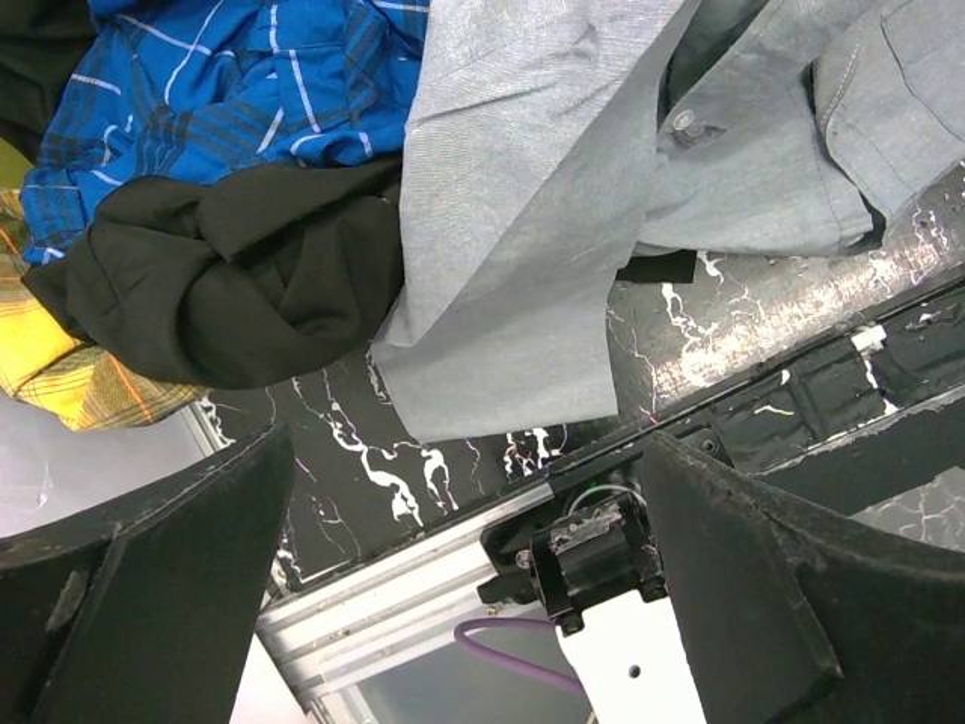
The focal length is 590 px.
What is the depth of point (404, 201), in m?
0.273
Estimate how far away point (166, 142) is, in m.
0.366
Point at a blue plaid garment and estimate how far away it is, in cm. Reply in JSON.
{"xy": [226, 91], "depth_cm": 36.0}
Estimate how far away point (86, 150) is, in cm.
39.9
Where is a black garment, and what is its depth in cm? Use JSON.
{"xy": [243, 273], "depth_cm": 27.6}
